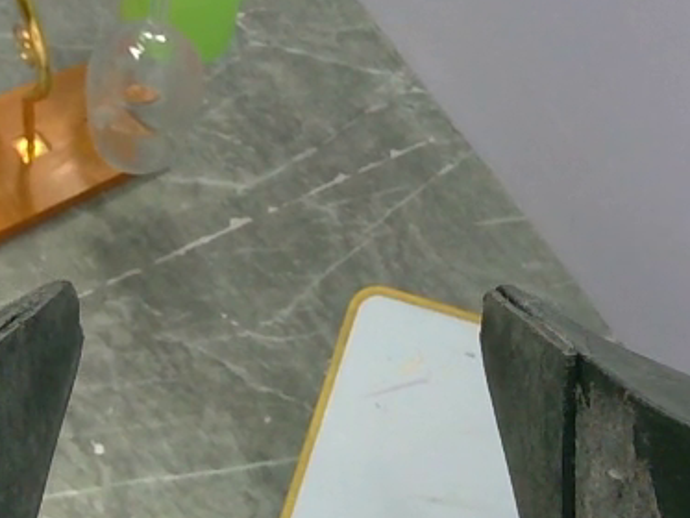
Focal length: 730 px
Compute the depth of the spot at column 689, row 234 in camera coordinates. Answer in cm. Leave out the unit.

63.7

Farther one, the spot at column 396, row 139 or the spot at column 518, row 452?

spot at column 396, row 139

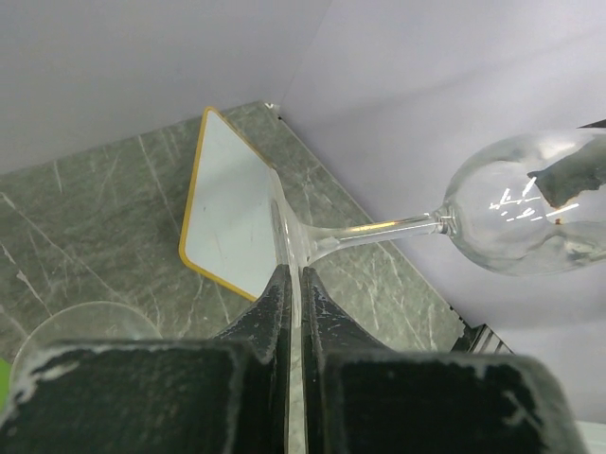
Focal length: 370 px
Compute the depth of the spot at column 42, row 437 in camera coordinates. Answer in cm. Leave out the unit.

2.9

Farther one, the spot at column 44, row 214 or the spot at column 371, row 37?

spot at column 371, row 37

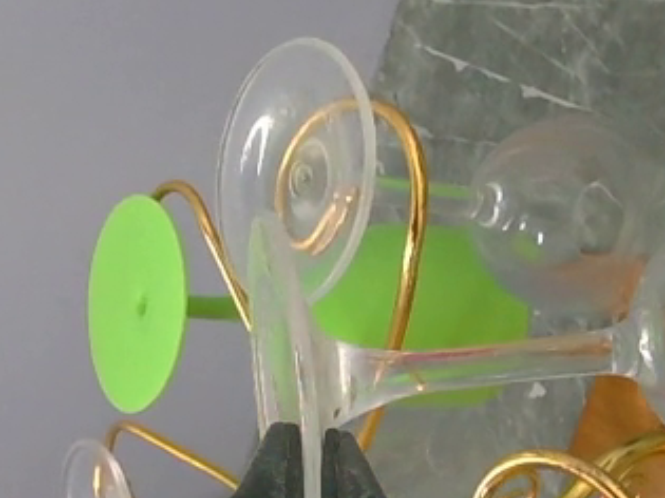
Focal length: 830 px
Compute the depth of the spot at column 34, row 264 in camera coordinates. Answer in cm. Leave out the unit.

61.3

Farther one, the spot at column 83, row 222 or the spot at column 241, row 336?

spot at column 241, row 336

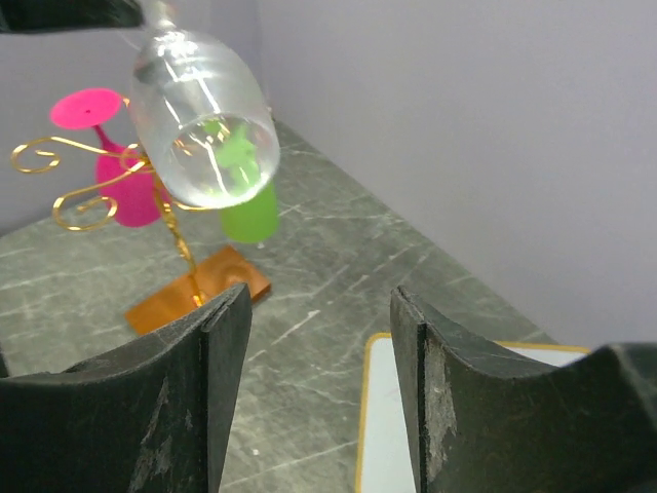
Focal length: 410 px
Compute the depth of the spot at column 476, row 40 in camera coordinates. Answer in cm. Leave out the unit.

53.3

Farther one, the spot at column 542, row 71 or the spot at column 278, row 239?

spot at column 278, row 239

